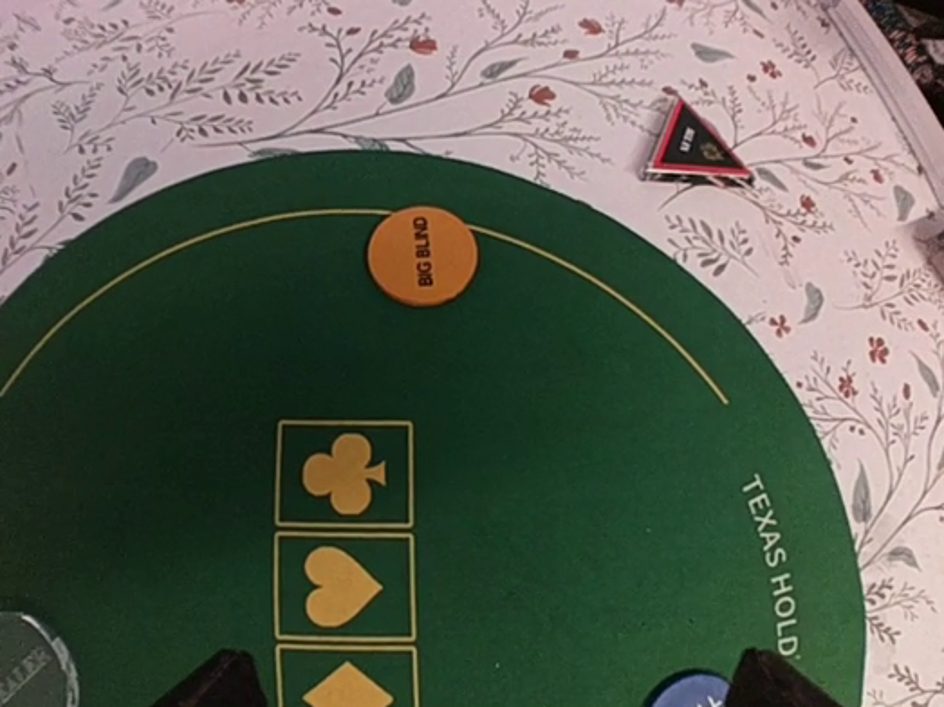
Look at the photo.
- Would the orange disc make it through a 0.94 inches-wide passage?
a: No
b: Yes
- a
